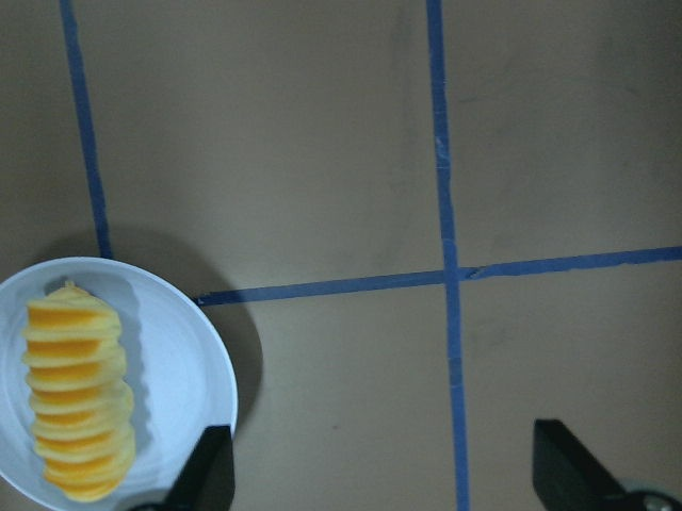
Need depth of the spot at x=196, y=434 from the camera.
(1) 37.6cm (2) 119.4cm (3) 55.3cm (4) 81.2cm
1
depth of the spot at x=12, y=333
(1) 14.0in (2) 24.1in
1
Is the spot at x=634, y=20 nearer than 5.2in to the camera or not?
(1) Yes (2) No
2
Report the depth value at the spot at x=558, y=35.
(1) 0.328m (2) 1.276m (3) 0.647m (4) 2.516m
1
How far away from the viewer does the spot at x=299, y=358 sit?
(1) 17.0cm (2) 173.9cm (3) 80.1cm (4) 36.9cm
4
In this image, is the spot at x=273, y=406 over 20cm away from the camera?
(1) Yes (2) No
1
